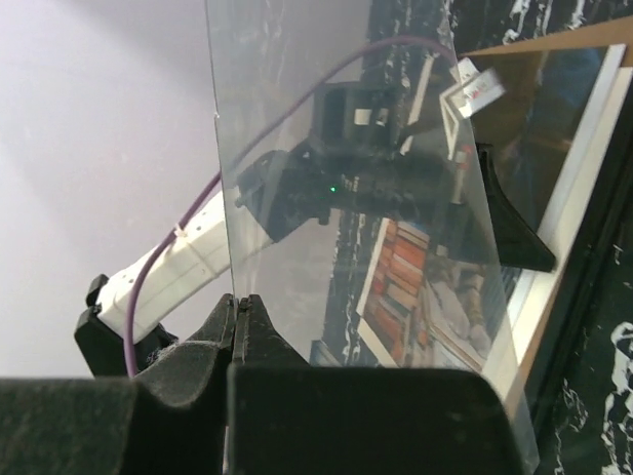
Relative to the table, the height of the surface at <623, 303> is 0.0 centimetres.
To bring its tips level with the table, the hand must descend 30.9 centimetres.
